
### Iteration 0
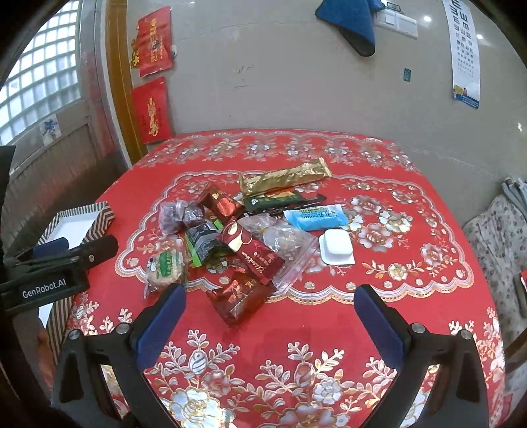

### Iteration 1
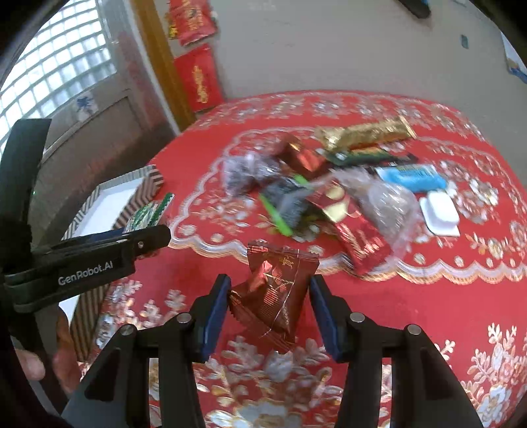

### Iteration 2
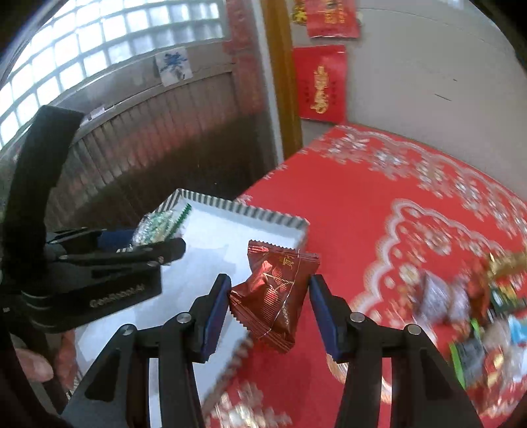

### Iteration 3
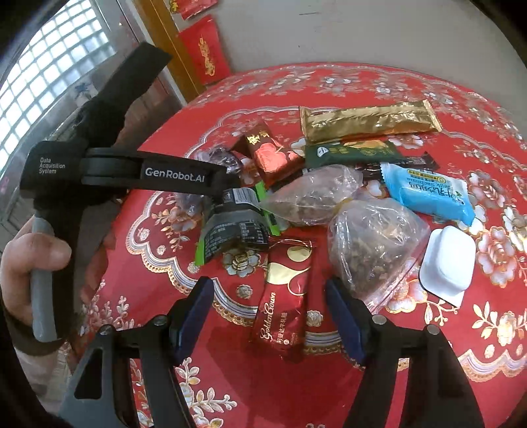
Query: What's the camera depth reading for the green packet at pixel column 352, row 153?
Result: I'd estimate 6.1 inches.
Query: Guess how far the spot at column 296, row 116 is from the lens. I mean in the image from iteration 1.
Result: The spot at column 296, row 116 sits about 15.1 inches away.
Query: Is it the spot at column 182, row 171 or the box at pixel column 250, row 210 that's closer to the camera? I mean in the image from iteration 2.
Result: The box at pixel column 250, row 210, I think.
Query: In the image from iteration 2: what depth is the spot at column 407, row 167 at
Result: Close to 13.3 inches.
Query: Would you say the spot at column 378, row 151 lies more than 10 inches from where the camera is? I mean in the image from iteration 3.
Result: No.
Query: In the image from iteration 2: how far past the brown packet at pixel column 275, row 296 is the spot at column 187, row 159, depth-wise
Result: I'd say 13.5 inches.
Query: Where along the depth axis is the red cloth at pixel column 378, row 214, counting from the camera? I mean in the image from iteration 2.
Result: It's about 10.3 inches away.
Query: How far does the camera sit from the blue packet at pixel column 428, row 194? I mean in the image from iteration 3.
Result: Depth: 4.3 inches.
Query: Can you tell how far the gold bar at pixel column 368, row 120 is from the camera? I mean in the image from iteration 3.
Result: I'd estimate 6.8 inches.
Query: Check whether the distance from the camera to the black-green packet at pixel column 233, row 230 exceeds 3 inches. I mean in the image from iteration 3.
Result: Yes.
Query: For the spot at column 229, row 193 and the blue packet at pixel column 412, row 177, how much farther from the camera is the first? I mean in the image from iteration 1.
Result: By about 2.5 inches.
